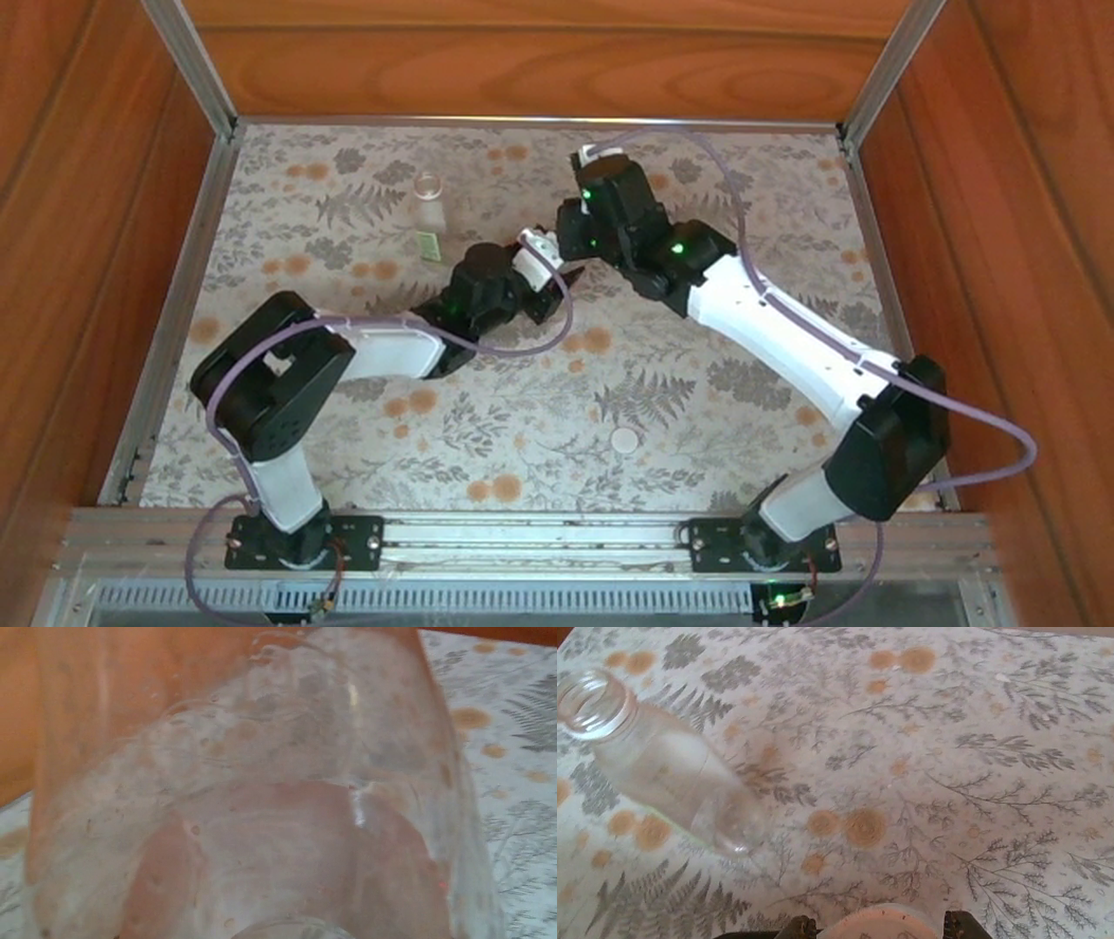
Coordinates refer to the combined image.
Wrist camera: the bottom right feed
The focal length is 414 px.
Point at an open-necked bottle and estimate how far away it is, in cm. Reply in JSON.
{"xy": [645, 756], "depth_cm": 25.3}
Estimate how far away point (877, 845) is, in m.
0.37
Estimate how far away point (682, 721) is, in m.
0.28
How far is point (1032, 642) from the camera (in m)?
0.44
